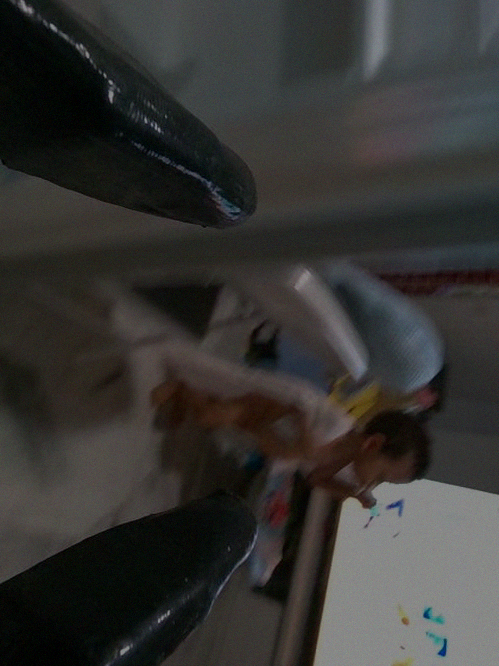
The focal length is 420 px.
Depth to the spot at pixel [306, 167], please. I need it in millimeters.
220 mm
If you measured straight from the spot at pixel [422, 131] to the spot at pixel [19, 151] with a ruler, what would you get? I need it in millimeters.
193 mm
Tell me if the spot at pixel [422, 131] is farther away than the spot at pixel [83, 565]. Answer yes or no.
yes
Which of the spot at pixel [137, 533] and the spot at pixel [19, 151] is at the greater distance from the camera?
the spot at pixel [137, 533]
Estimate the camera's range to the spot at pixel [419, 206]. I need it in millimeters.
214 mm
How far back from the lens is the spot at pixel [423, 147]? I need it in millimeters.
193 mm
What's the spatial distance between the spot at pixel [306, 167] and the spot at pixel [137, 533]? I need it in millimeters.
195 mm
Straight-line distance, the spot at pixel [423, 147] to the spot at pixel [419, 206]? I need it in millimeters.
31 mm
